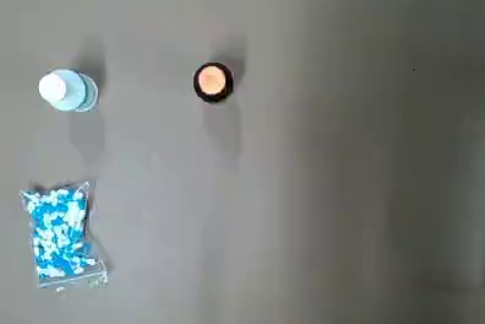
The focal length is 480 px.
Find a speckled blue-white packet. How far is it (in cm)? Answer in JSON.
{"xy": [67, 258], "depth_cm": 63.1}
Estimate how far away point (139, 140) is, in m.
0.613
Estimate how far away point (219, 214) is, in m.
0.629
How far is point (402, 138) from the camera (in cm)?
61.5
